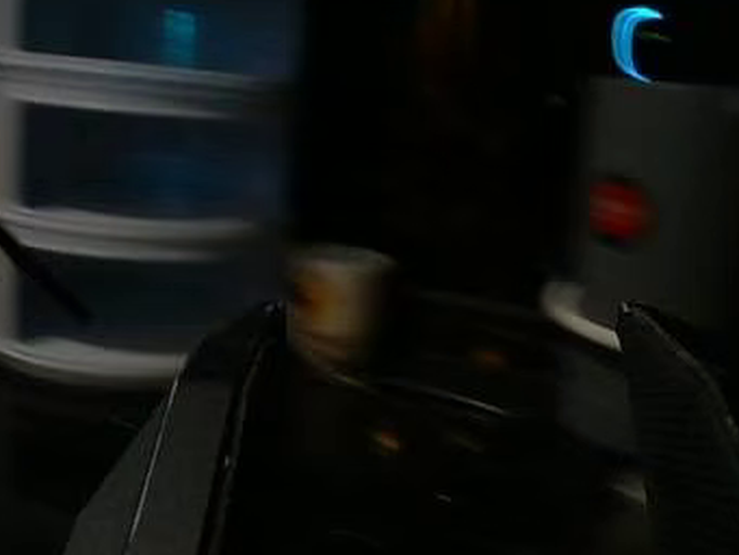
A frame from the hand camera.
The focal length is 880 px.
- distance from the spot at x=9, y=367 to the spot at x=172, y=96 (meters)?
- It's about 0.224 m.
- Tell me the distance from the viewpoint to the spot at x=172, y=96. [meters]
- It's about 0.602 m away.
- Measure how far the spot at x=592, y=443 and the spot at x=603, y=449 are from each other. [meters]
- Around 0.008 m.
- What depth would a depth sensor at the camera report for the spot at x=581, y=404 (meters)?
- Approximately 0.608 m.
